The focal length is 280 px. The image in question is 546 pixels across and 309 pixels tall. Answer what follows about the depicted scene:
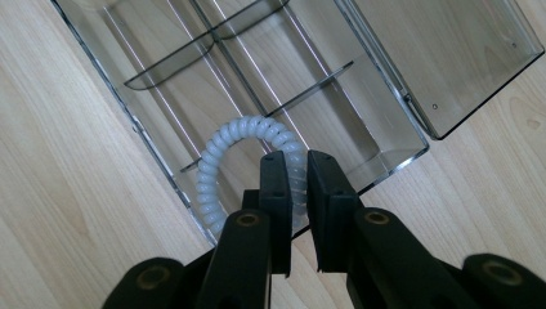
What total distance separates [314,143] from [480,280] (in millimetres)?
140

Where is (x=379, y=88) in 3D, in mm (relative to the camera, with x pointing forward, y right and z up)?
(188, 73, 45)

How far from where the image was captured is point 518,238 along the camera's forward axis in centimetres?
19.7

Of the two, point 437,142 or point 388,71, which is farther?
point 437,142

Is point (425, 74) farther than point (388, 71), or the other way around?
point (425, 74)

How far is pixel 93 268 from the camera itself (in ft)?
0.600

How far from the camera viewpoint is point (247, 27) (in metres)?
0.184

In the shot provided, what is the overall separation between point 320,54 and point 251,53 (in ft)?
0.149

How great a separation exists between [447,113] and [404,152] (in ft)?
0.192

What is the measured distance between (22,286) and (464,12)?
34.9cm

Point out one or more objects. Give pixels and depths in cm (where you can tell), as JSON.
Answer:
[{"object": "box lid", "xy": [452, 58], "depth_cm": 19.2}, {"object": "white spiral coil ring", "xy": [214, 169]}]

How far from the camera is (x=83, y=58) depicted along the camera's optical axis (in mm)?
180

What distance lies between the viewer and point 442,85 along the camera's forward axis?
0.192 meters

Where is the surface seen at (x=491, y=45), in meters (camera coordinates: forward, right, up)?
(0.194, 0.153, 0.077)

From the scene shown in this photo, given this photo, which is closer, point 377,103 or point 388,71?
point 388,71

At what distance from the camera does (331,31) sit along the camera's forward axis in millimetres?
186

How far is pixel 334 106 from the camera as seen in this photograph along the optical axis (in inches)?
7.41

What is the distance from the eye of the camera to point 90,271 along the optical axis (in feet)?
0.599
